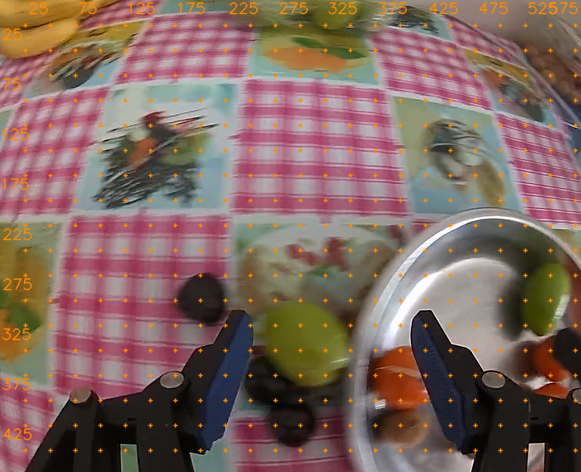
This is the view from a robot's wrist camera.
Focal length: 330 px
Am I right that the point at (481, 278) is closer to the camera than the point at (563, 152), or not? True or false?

True

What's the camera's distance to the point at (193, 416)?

6.9 centimetres

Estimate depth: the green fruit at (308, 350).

14.9 centimetres

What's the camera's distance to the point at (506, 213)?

19.2 centimetres

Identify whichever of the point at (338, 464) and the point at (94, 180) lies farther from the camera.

The point at (94, 180)

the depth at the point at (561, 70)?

31.9 centimetres

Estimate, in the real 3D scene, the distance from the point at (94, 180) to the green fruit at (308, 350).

19.4 centimetres

